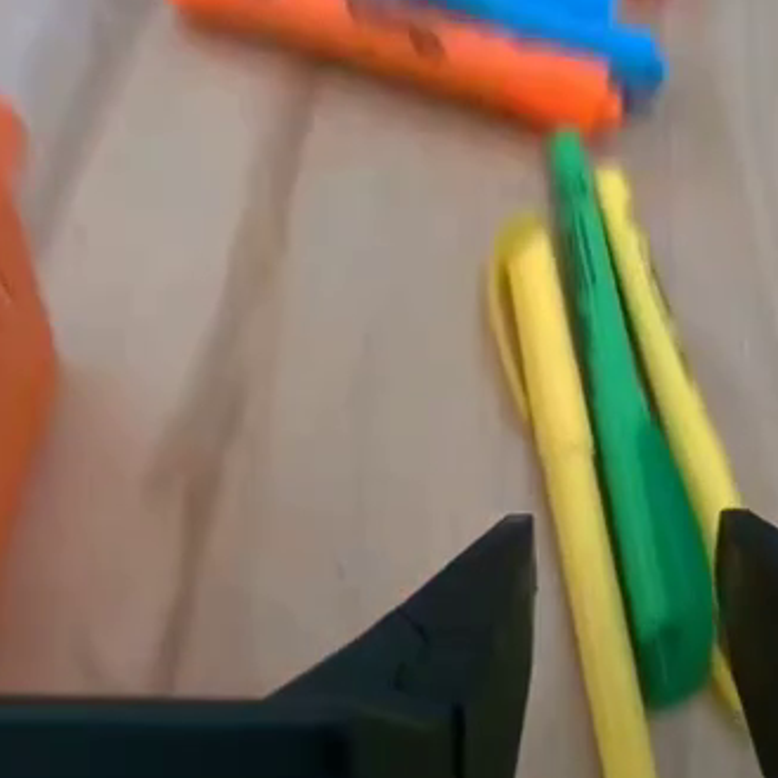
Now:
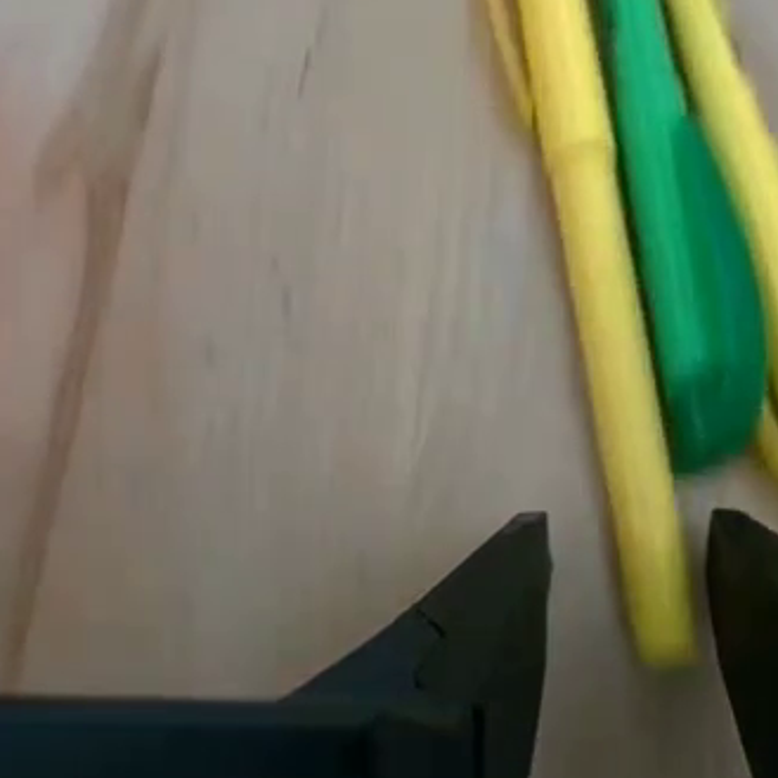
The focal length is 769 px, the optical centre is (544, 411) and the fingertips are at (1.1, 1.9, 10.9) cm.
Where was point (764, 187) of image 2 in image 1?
[711, 479]
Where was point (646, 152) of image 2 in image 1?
[618, 448]
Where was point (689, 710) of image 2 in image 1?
out of view
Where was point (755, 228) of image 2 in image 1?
[706, 513]
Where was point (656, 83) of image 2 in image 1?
[625, 392]
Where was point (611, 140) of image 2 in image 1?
[591, 440]
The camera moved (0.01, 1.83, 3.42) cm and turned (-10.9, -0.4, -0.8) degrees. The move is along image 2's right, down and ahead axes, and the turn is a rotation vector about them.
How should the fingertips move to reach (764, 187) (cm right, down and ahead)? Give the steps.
In image 1: (711, 479)
Lens distortion: small
Corrected for the turn = (711, 479) rotated by (10.9, 0.4, 0.8) degrees = (717, 335)
Disparity in y = 335 - 187 = 148 px
Pixels from centre = 335 - 411 = -76 px
Depth = (focal length × move down - pixels from centre × move ahead) / disparity = (769 × 1.83 - (-76) × 3.42) / 148 = (1407.27 - (-259.92)) / 148 = 1667.19 / 148 = 11.3 cm
Right of the camera = (x - centre x) × depth / focal length = (764 - 544) × 11.3 / 769 = 3.2 cm
Down from the camera = (y - centre y) × depth / focal length = (187 - 411) × 11.3 / 769 = -3.3 cm
Offset = (right, down, depth) - fingertips = (3.2, -3.3, 11.3) - (1.1, 1.9, 10.9) = (2.1, -5.2, 0.4) cm
Between the fingers? no
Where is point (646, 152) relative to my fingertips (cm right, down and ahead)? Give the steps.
In image 1: (618, 448)
Lens distortion: small
Corrected for the turn = (618, 448) rotated by (10.9, 0.4, 0.8) degrees = (625, 302)
Disparity in y = 302 - 152 = 150 px
Pixels from centre = 302 - 411 = -109 px
Depth = (focal length × move down - pixels from centre × move ahead) / disparity = (769 × 1.83 - (-109) × 3.42) / 150 = (1407.27 - (-372.78)) / 150 = 1780.05 / 150 = 11.9 cm
Right of the camera = (x - centre x) × depth / focal length = (646 - 544) × 11.9 / 769 = 1.6 cm
Down from the camera = (y - centre y) × depth / focal length = (152 - 411) × 11.9 / 769 = -4.0 cm
Offset = (right, down, depth) - fingertips = (1.6, -4.0, 11.9) - (1.1, 1.9, 10.9) = (0.5, -5.9, 1.0) cm
Between the fingers? no
